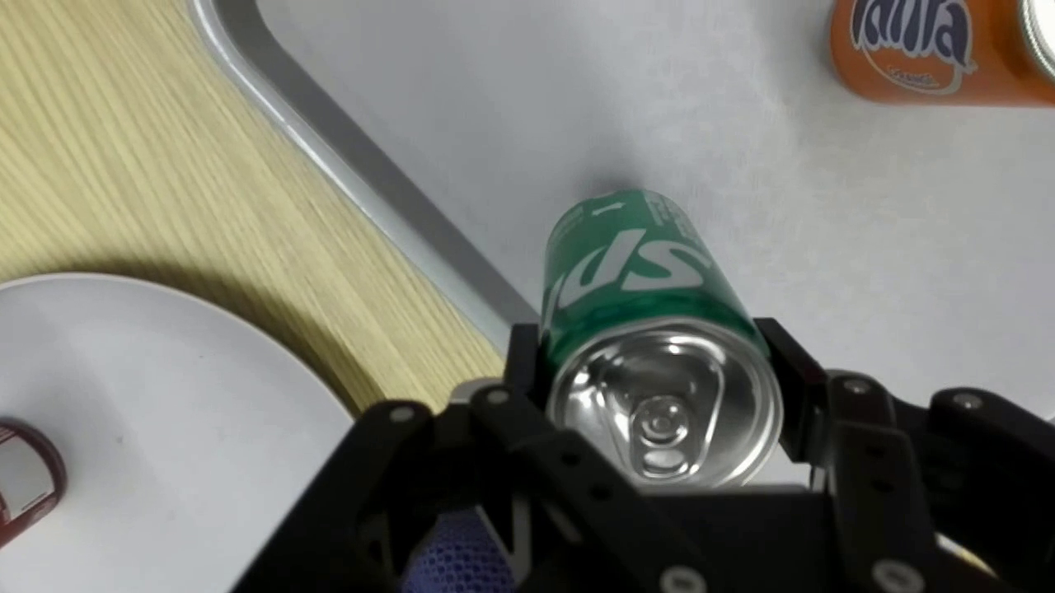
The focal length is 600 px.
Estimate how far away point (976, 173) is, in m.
0.24
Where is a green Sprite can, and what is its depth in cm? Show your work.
Pixel: (664, 392)
Edges: (543, 346), (759, 333)
Size in pixels = √((759 - 543)² + (346 - 333)²) = 216 px
Actual size ≈ 5.1 cm
Depth = focal length · actual size / size in pixels = 600 · 5.1 / 216 = 14.2 cm
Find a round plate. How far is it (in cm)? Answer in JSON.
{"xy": [192, 421], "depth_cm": 29.7}
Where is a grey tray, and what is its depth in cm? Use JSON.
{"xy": [478, 109], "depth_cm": 24.4}
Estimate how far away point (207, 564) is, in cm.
32.4
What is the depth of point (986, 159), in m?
0.24
